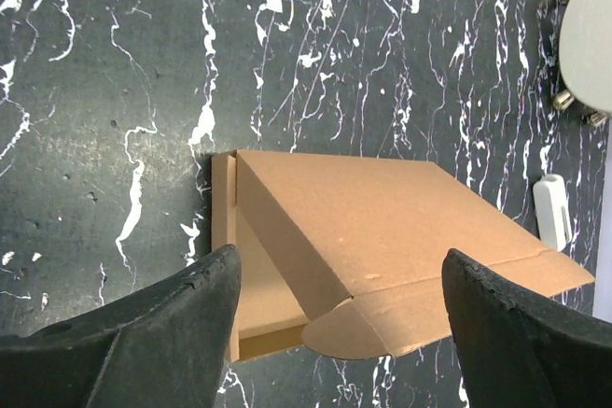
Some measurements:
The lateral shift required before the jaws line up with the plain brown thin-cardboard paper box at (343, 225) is 0.001 m right.
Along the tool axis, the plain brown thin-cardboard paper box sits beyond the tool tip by 0.048 m.
